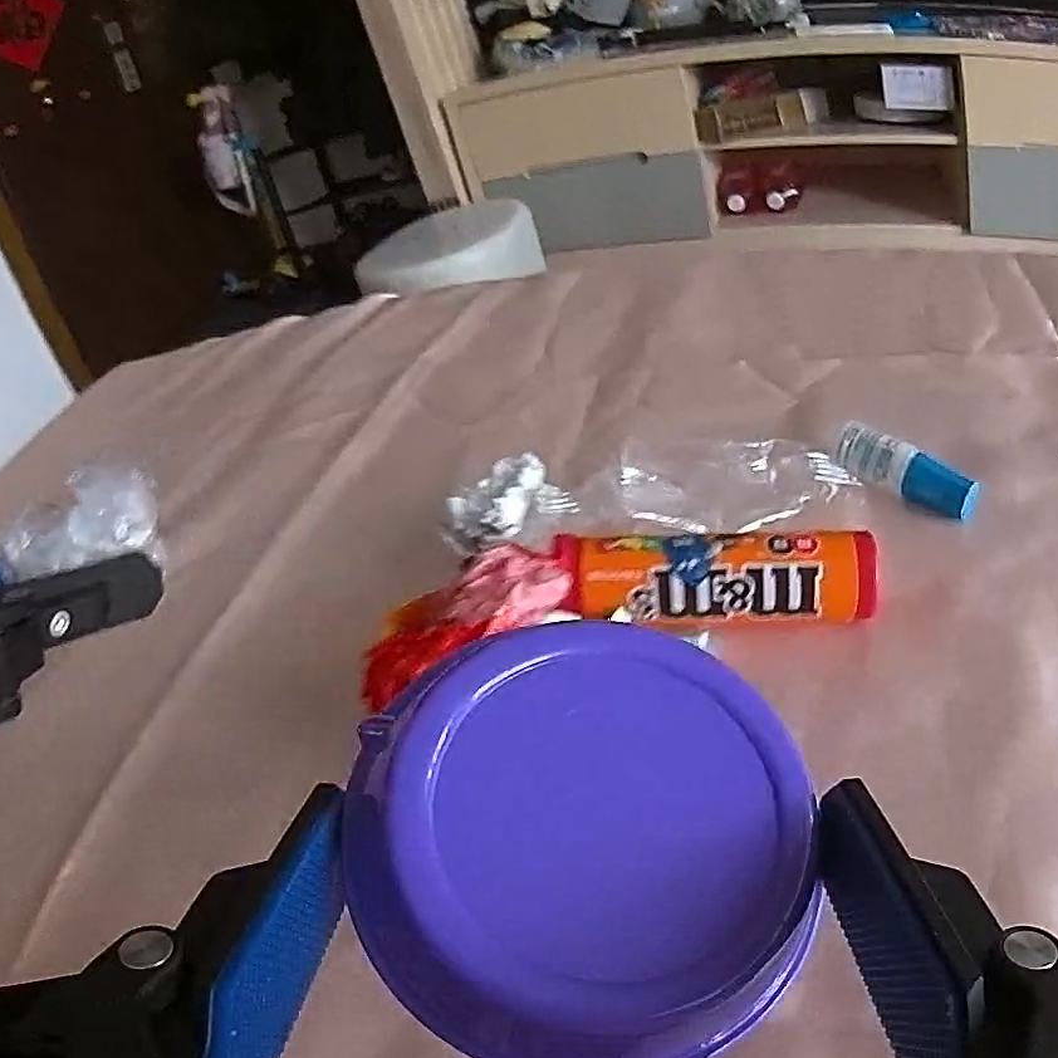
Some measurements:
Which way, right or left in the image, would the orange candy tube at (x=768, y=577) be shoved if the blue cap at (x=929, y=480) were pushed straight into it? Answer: Left.
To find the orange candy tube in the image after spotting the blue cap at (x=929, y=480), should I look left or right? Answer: Left.
